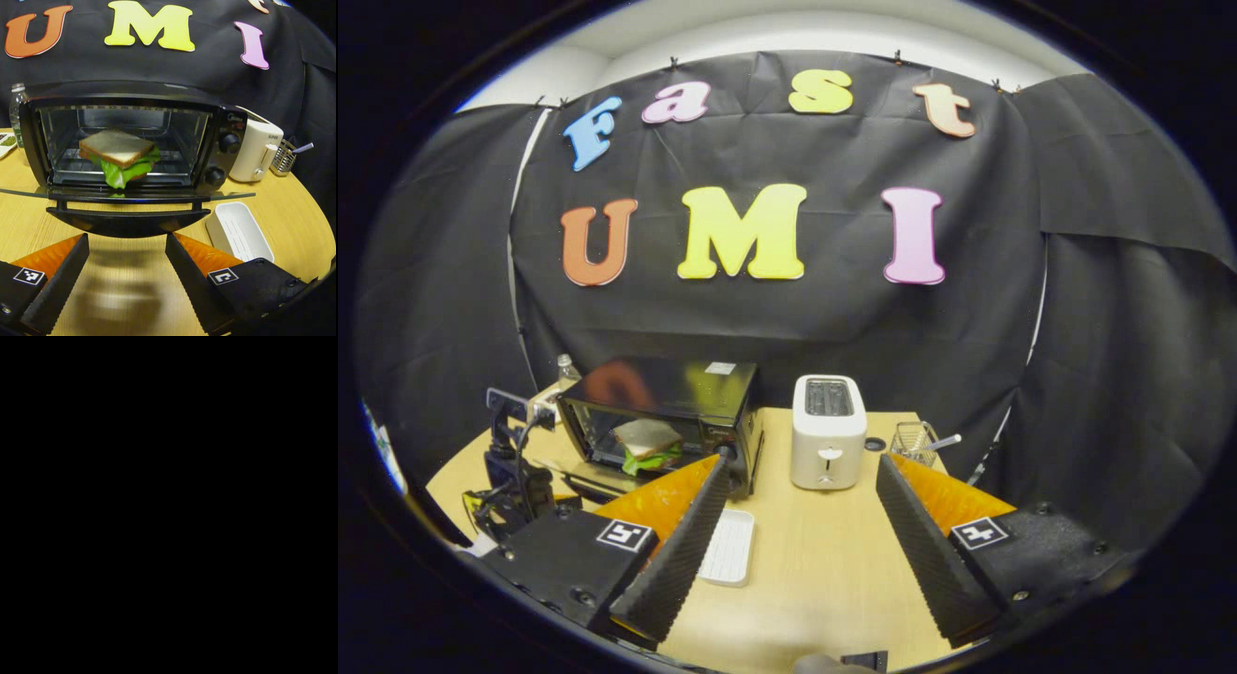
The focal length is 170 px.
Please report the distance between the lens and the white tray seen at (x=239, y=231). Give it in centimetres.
~26.7 cm
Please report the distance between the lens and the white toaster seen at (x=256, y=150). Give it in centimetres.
~33.2 cm
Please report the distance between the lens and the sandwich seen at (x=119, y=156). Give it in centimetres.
~24.1 cm
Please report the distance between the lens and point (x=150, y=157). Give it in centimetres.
~27.7 cm
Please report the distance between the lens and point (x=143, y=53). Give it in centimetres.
~47.2 cm
